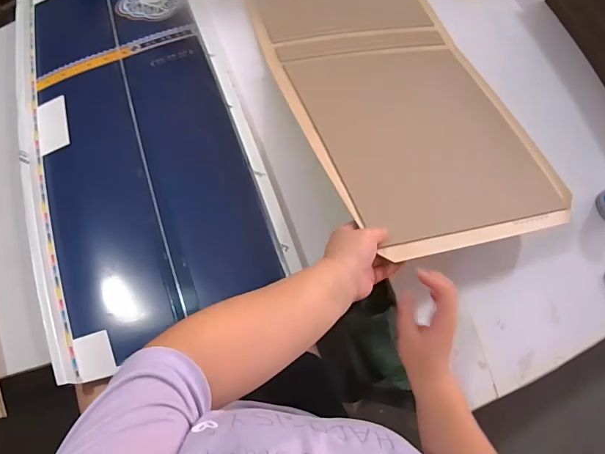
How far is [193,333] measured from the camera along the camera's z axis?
1.253ft

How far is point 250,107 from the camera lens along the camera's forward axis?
2.518 feet

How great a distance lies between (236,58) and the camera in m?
0.802

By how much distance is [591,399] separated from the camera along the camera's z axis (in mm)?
1321

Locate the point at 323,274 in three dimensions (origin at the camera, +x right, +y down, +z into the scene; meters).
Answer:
(0.022, 0.049, 0.461)

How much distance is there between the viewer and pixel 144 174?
71.3cm

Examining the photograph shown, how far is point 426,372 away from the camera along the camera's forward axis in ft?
1.619

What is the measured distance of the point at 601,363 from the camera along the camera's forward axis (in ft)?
4.289

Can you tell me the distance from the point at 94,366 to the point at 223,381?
0.350 meters

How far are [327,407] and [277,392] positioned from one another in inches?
3.25

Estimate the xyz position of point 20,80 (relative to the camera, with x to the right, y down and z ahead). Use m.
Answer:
(-0.539, -0.297, 0.719)

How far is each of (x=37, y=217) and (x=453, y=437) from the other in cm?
69.3

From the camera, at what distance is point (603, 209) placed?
74.1 centimetres

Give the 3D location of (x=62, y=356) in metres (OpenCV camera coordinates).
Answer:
(-0.352, 0.190, 0.577)

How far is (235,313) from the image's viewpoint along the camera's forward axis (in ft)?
1.287
